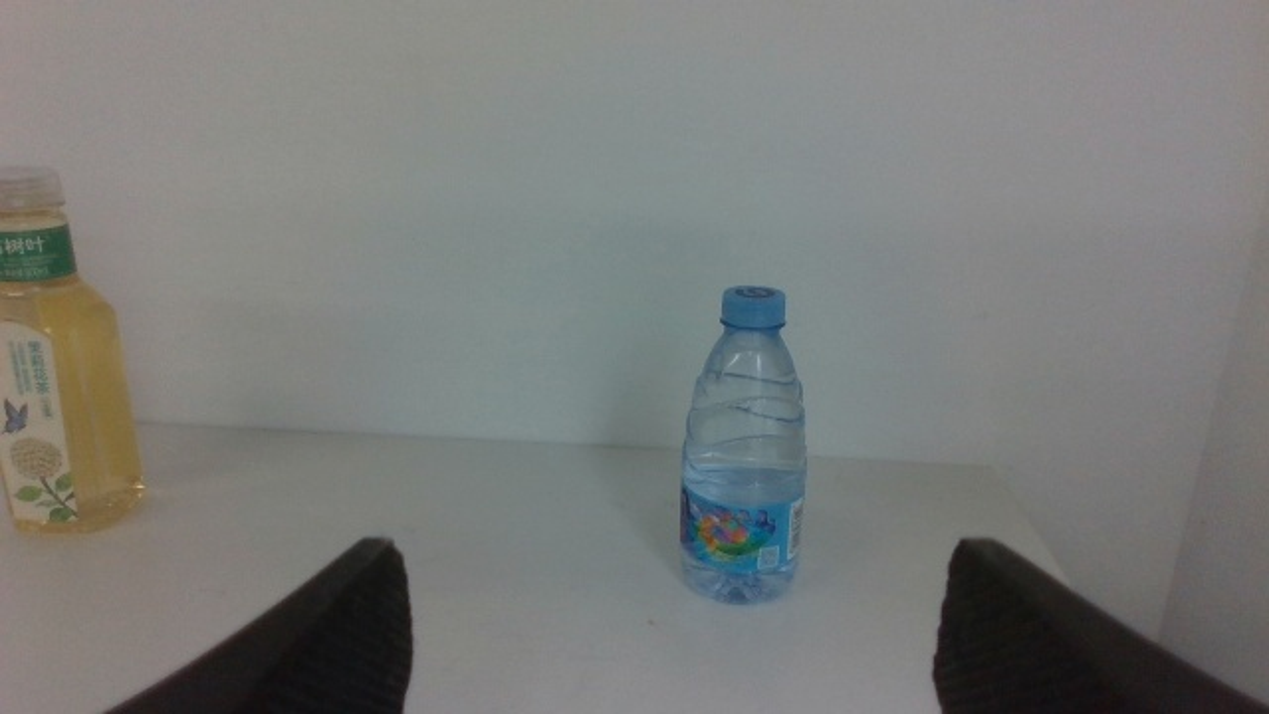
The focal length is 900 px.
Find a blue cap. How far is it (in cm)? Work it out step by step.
Pixel: (750, 300)
Endpoints: (722, 307), (784, 307)
Apparent size = 784 - 722 = 62 px
Real size ≈ 3.0 cm
Distance = focal length * real size / apparent size = 900 * 3.0 / 62 = 43.5 cm
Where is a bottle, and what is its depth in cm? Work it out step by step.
Pixel: (742, 494)
Endpoints: (738, 602), (752, 287)
Apparent size = sqrt((752 - 738)^2 + (602 - 287)^2) = 315 px
Real size ≈ 16.9 cm
Distance = focal length * real size / apparent size = 900 * 16.9 / 315 = 48.3 cm
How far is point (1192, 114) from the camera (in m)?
0.571
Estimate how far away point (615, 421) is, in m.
0.677
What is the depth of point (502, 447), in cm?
67.2
